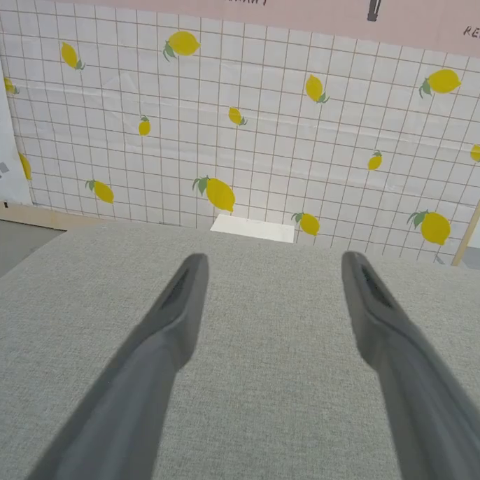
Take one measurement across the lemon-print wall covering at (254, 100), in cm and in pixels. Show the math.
True span: about 46.8 cm
Edge pixels: (238, 215), (265, 26)
Span in pixels = sqrt((265 - 238)^2 + (215 - 26)^2) = 191 px
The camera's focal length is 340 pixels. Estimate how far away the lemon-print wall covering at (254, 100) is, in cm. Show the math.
Depth = focal length * true span / span in pixels = 340 * 46.8 / 191 = 83.3 cm
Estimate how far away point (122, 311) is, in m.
0.30
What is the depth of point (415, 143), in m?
0.83
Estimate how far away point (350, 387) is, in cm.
24.8
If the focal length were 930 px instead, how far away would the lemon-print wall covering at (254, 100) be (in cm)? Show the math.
Depth = focal length * true span / span in pixels = 930 * 46.8 / 191 = 227.9 cm
